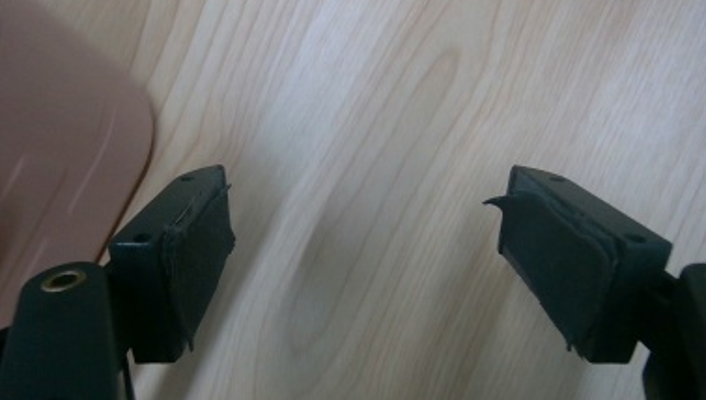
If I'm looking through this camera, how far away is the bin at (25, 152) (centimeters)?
Somewhere near 9.5 cm.

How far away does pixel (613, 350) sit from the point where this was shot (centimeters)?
It's about 7.3 cm away.

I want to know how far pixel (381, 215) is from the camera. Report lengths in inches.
It's about 5.0 in away.

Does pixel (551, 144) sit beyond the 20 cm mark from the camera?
no

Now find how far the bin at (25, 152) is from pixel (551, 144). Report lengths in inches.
Best guess: 5.6 in.

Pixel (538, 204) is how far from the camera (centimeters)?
It's about 8.8 cm away.

